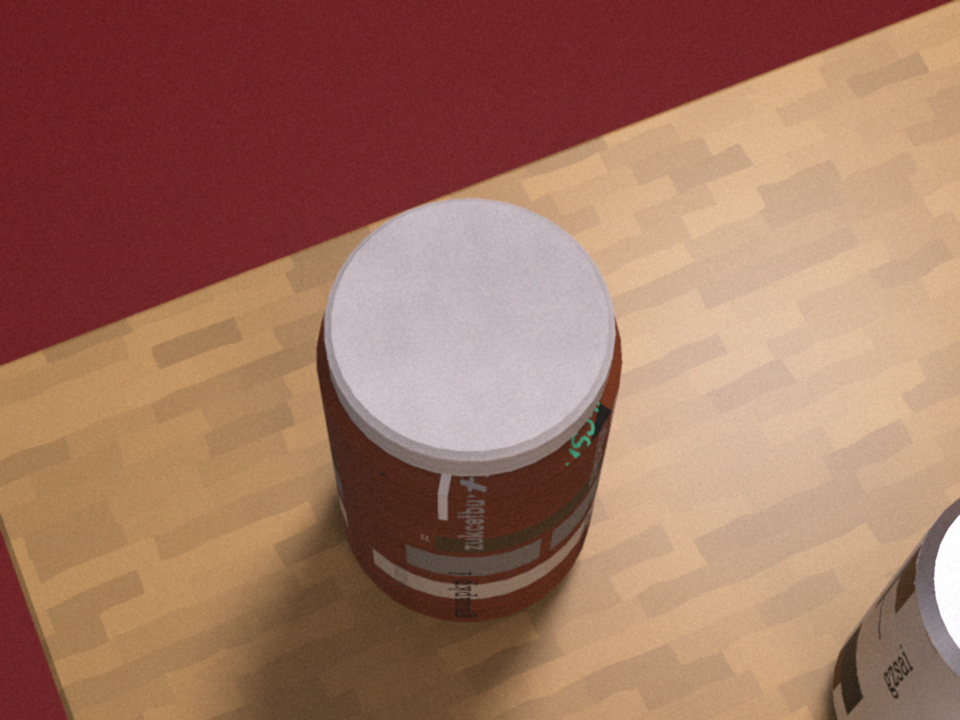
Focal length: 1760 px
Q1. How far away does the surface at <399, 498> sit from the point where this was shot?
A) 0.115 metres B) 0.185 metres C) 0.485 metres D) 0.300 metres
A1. C

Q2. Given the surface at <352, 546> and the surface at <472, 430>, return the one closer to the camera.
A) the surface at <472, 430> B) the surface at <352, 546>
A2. A

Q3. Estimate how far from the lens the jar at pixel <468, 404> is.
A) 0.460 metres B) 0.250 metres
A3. A

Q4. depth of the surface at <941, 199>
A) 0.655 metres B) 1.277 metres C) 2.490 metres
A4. A

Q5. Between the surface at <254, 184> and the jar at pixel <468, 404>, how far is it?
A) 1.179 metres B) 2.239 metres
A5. A

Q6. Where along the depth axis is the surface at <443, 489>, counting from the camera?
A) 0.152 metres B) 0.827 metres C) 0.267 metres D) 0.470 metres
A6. D

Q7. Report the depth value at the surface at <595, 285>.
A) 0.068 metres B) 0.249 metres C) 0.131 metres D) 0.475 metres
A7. D

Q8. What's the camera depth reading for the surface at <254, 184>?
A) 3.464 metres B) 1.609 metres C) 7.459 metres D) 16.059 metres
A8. B

